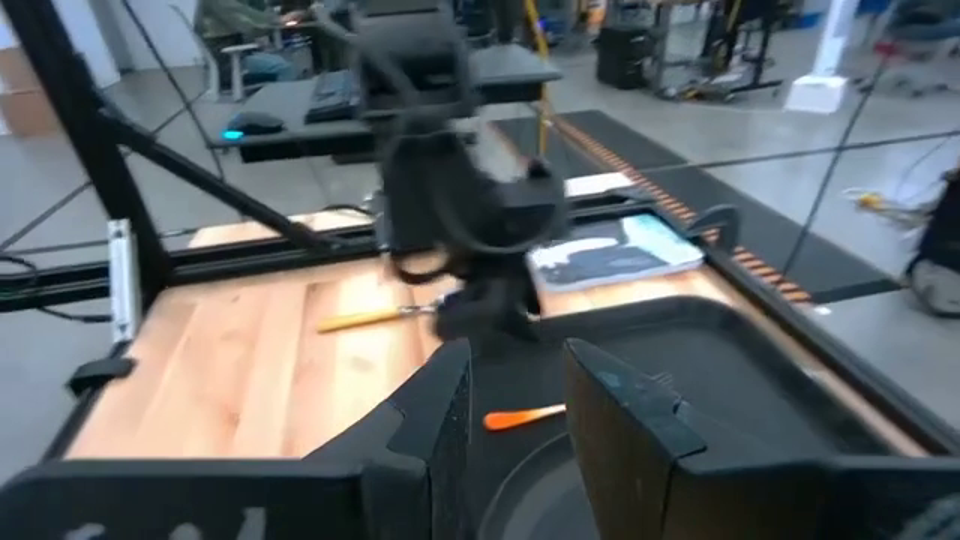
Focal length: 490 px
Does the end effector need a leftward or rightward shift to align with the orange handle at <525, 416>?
right
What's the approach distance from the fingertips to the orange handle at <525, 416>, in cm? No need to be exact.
28 centimeters
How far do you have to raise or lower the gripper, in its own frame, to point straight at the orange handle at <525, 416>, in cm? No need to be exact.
down: 23 centimeters
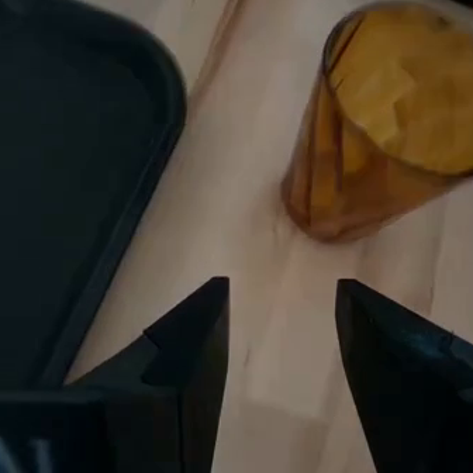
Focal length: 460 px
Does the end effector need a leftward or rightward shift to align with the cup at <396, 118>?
right
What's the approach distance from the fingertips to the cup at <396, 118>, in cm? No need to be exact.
15 centimeters
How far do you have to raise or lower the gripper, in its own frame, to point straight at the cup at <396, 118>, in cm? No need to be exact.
up: 3 centimeters
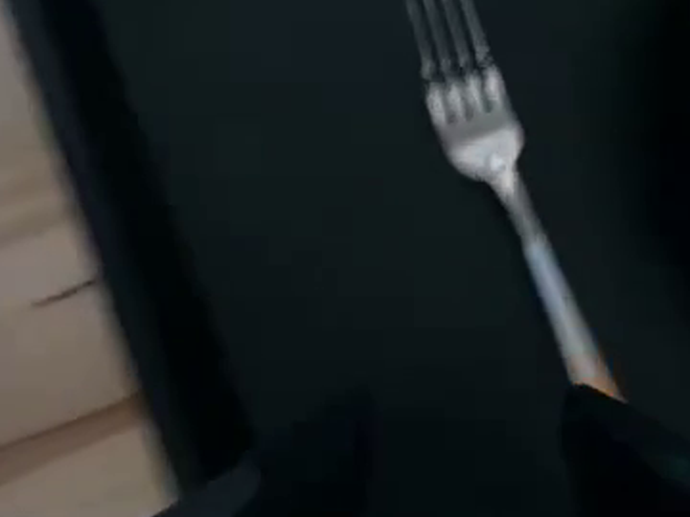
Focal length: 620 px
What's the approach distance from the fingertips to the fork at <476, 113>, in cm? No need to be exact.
10 centimeters
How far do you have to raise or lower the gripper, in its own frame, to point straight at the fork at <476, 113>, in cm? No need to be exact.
up: 5 centimeters
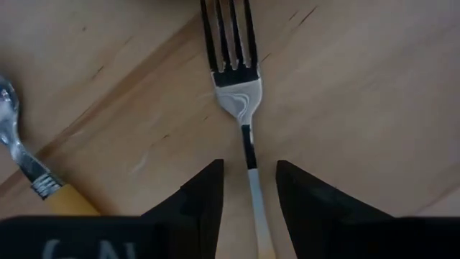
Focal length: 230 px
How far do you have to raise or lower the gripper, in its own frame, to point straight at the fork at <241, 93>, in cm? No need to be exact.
up: 4 centimeters
